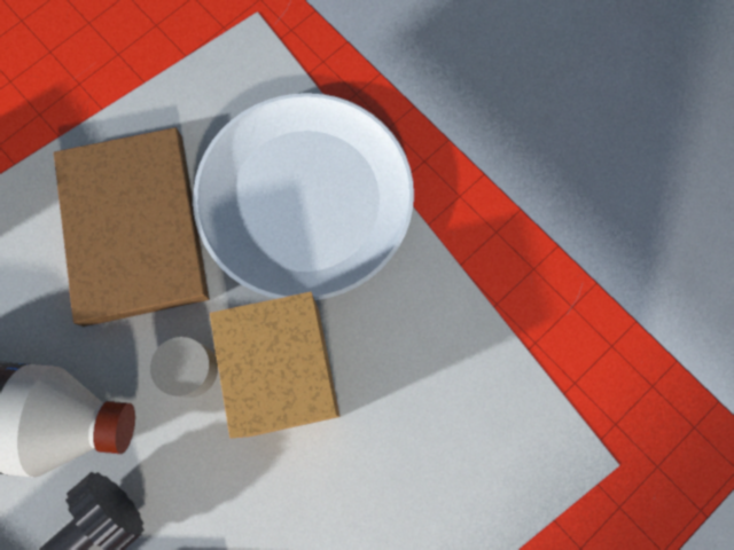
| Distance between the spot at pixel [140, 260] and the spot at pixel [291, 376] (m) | 0.141 |
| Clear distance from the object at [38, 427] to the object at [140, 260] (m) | 0.031 |
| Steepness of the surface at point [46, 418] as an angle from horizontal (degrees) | 32 |
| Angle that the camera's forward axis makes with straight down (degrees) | 13 |
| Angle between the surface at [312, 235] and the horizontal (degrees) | 0 |
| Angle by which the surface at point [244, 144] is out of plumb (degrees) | 67 |
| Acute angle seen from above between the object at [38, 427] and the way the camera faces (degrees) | 85 |
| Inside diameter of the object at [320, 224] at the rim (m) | 0.143 |
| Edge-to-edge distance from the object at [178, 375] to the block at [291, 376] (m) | 0.013 |
